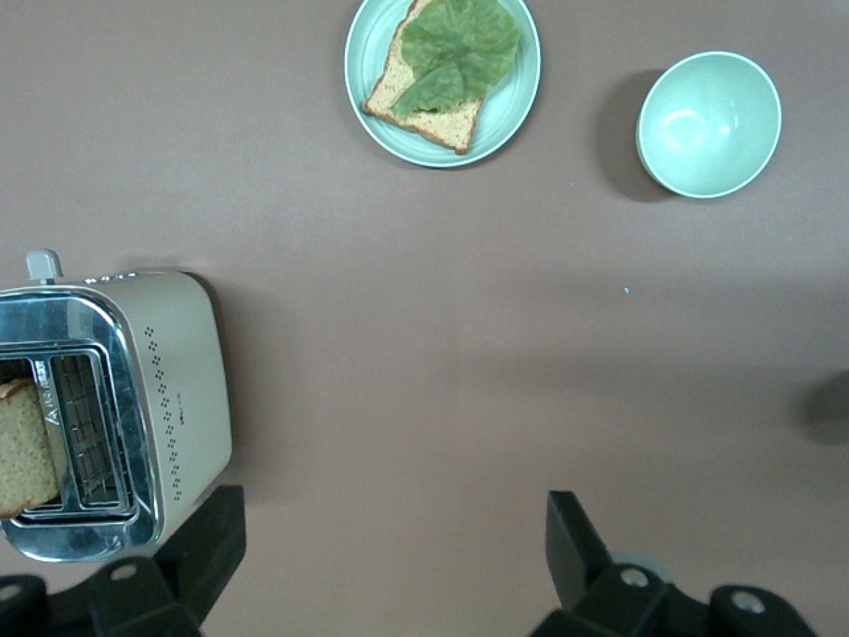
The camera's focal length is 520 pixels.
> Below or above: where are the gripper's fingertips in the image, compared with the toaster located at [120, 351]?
Below.
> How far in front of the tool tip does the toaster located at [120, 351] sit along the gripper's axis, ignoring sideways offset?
Around 0.262 metres.
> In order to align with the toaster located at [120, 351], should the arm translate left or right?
Left.
